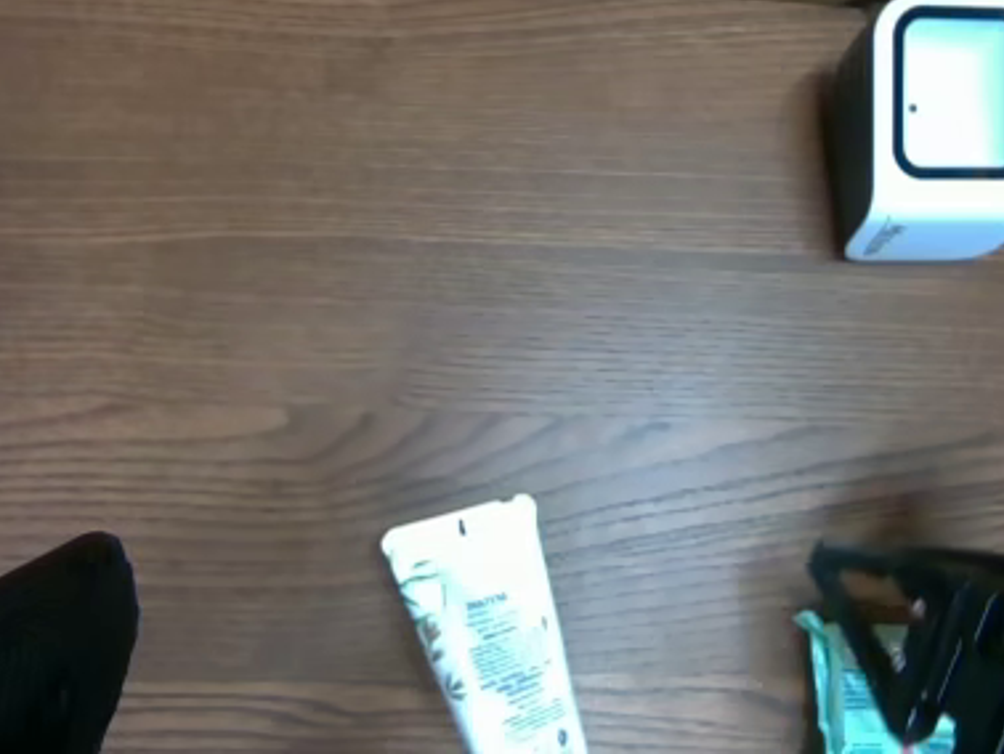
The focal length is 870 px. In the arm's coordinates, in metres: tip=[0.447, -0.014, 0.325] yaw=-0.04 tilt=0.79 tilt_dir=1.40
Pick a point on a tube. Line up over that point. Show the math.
Tube: at (466, 556)
Where the gripper would land: (483, 573)
Error right in the picture ~ -0.008 m
Error up in the picture ~ 0.008 m
Picture right, in the arm's axes = (cos(yaw), sin(yaw)) = (cos(-0.04), sin(-0.04)) = (0.999, -0.040)
Picture up, in the arm's axes = (-sin(yaw), cos(yaw)) = (0.040, 0.999)
Move = error right * picture right + error up * picture up = -0.008 * (0.999, -0.040) + 0.008 * (0.040, 0.999) = (-0.008, 0.008) m
Target = tip + move = (0.447, -0.014) + (-0.008, 0.008) = (0.439, -0.006) m
Length of the move = sqrt((-0.008)**2 + 0.008**2) = 0.011 m
Lined up already (within 0.02 m)? 0.011 < 0.02, so yes
